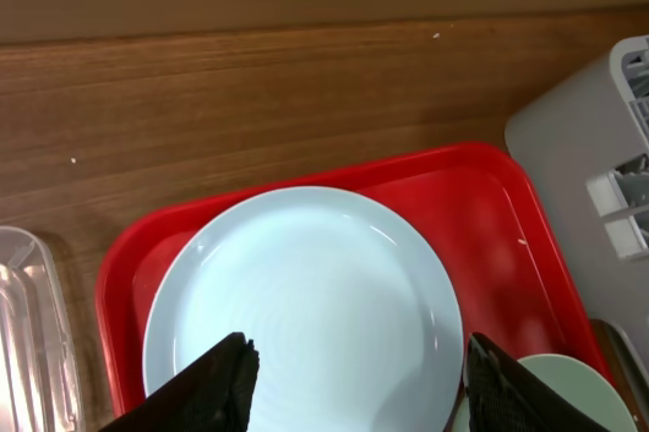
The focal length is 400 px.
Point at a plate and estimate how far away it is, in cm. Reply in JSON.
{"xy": [309, 272], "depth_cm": 25.6}
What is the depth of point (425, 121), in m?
0.313
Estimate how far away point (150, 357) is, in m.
0.207
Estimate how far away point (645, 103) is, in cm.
34.5
